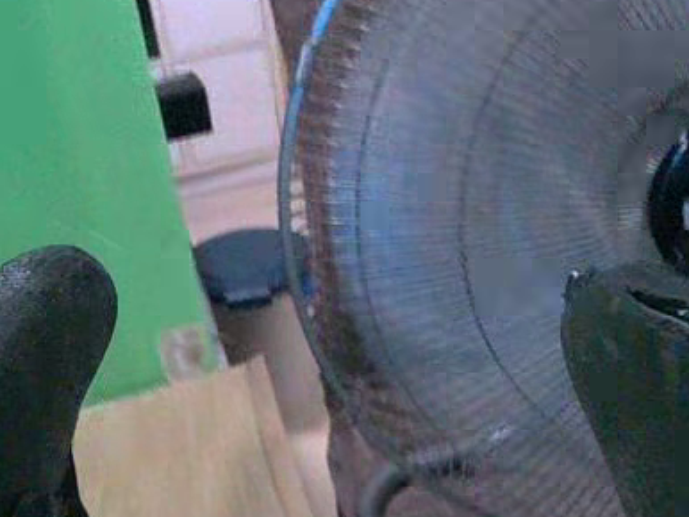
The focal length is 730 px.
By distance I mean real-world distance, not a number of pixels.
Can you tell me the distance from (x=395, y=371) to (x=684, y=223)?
15.3 cm

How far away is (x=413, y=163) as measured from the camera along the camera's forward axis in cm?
35.3

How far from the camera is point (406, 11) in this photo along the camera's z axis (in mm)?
335

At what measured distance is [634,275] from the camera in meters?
0.090

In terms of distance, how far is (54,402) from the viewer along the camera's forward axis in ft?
0.250

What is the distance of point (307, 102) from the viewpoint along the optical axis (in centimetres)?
35.5

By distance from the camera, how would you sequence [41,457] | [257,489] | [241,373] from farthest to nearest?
[241,373] → [257,489] → [41,457]

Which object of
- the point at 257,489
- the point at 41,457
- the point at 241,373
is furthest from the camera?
the point at 241,373

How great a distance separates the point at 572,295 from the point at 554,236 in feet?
0.860

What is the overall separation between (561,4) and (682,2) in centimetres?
5.3

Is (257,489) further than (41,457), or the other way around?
(257,489)

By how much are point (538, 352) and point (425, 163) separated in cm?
10.8

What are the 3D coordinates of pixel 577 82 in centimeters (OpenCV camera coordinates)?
(10.6, -8.0, 33.9)

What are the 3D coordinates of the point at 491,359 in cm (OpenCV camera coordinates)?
(7.2, 5.0, 37.1)

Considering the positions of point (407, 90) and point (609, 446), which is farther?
point (407, 90)

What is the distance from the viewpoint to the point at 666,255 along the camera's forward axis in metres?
0.351

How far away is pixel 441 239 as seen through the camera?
0.361 metres

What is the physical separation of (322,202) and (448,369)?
0.106 m

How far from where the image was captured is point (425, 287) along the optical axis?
366 millimetres

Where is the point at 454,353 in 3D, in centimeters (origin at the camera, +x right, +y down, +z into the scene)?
(5.4, 4.8, 37.3)

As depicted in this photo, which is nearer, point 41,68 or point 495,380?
point 41,68

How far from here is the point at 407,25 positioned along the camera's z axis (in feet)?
1.104

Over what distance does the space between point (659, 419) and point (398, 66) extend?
0.931 ft
